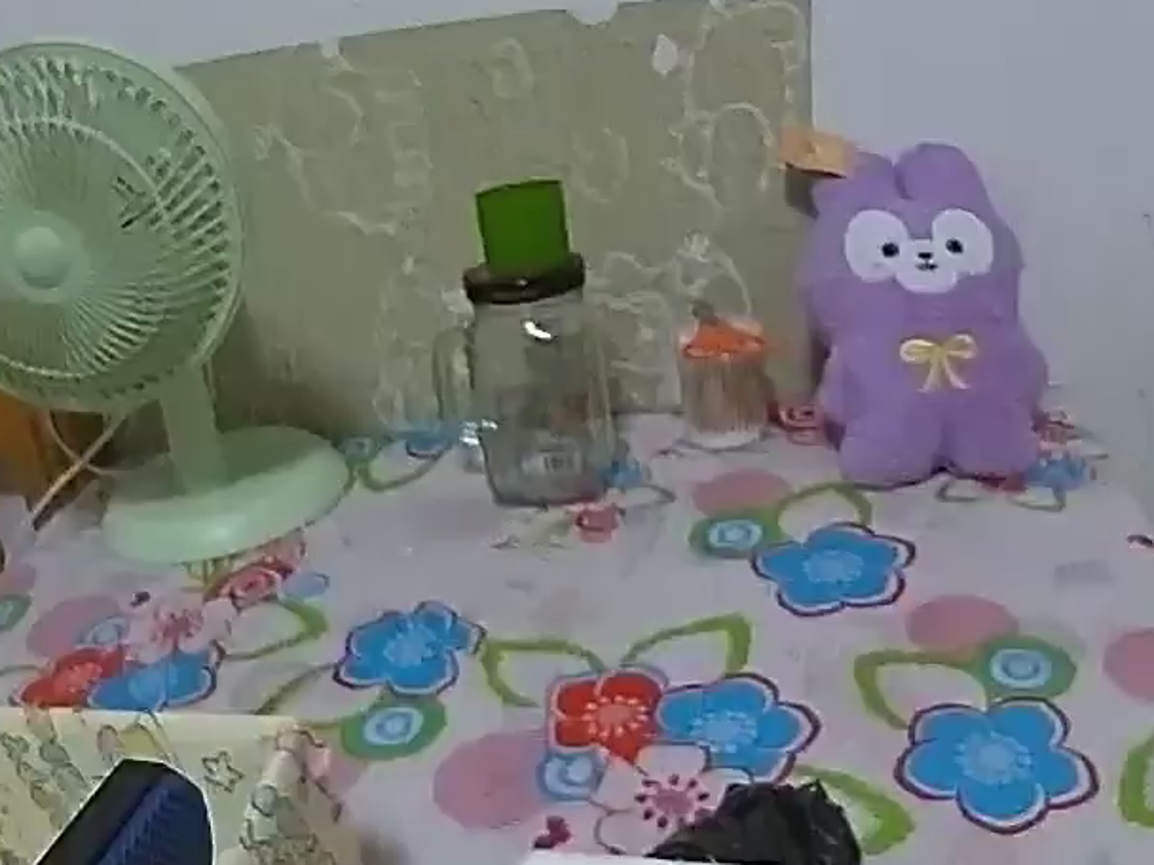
To move the purple plush toy located at 908,279 toward the middle of the image, do I slide it left or right?

left

If motion from the green fan located at 63,184's position to the purple plush toy located at 908,279's position continued one more equal step, would it end up to the right or left of the purple plush toy located at 908,279?

right

If the robot shifts sideways to the camera's left, does it go away from or toward the green fan located at 63,184?

toward

